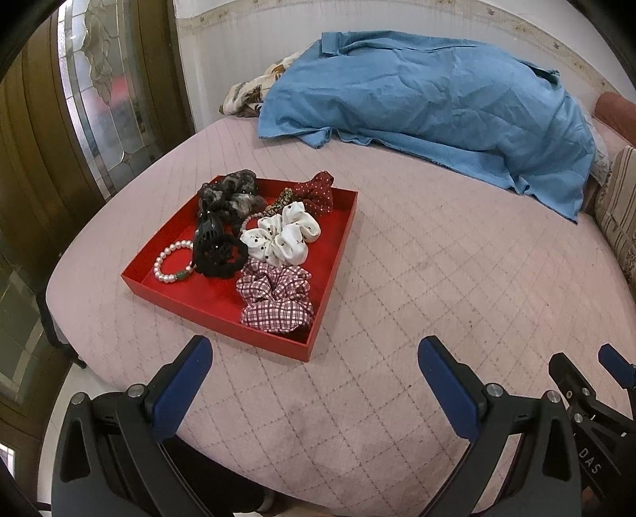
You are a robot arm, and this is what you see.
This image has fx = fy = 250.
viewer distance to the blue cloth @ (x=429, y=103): 0.439 m
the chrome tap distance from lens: chrome tap not visible
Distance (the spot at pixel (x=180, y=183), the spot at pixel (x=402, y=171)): 0.465 m
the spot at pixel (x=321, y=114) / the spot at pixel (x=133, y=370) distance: 0.645 m
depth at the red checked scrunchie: 0.219 m
